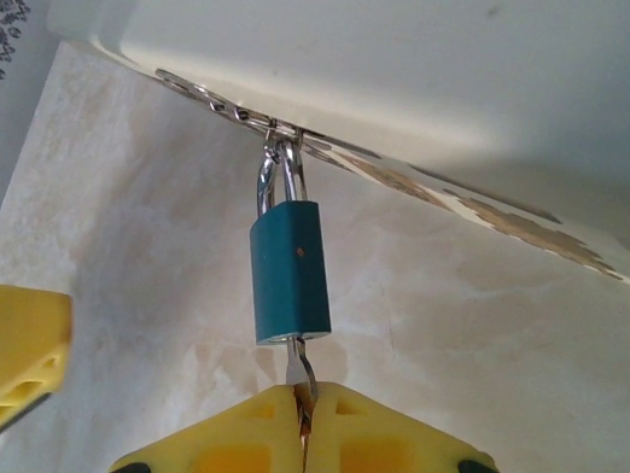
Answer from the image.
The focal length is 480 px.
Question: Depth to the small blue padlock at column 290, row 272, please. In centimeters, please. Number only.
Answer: 8.4

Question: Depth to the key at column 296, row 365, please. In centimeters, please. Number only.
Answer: 8.8

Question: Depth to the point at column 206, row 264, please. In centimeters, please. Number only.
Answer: 19.8

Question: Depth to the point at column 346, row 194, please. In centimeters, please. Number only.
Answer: 15.4

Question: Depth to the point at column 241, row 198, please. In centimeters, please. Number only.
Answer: 19.4

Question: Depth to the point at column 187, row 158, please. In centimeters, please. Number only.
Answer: 23.8

